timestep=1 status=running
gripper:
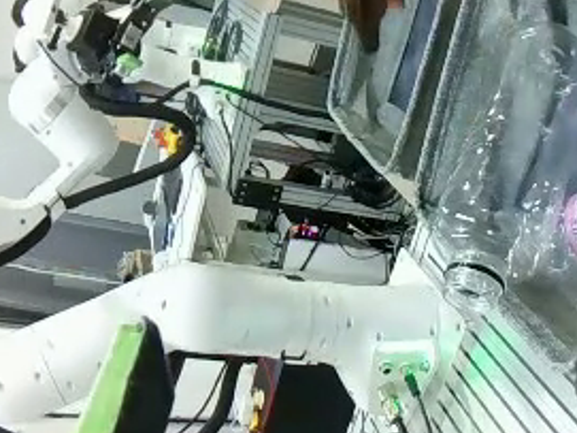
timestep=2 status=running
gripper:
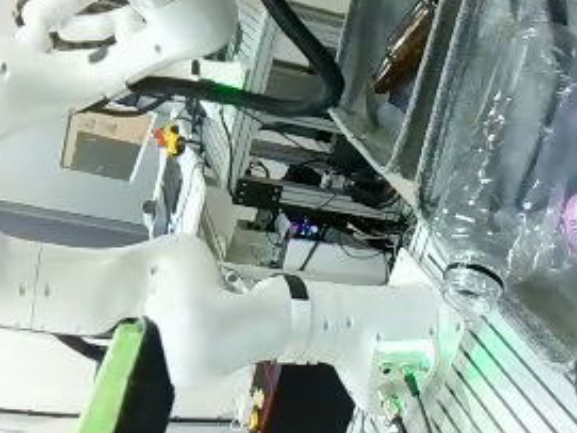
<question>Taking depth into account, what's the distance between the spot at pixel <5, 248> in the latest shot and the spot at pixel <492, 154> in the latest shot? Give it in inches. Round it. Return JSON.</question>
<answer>{"result_in": 21}</answer>
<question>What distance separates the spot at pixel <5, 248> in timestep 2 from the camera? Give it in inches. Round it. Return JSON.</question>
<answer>{"result_in": 33}</answer>
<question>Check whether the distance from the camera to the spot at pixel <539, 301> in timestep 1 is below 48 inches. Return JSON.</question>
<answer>{"result": true}</answer>
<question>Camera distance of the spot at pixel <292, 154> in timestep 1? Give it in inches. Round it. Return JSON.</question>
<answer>{"result_in": 105}</answer>
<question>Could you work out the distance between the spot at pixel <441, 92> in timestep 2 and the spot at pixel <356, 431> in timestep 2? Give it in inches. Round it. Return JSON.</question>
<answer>{"result_in": 29}</answer>
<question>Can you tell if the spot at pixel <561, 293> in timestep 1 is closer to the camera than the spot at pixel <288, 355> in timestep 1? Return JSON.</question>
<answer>{"result": true}</answer>
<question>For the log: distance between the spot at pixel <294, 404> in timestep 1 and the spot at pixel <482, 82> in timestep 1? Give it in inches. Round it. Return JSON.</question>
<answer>{"result_in": 74}</answer>
